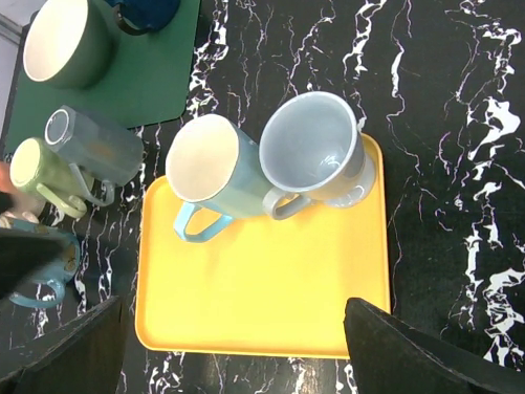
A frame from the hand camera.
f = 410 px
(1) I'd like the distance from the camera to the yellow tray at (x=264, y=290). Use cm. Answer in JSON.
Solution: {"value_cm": 43.8}
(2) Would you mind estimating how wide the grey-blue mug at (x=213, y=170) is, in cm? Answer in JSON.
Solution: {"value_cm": 8.3}
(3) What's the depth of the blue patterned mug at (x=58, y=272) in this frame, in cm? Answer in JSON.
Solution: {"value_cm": 59.1}
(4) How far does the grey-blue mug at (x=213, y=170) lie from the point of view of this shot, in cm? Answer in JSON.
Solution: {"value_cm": 36.2}
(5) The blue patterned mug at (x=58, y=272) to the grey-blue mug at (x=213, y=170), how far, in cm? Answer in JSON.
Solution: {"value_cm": 34.6}
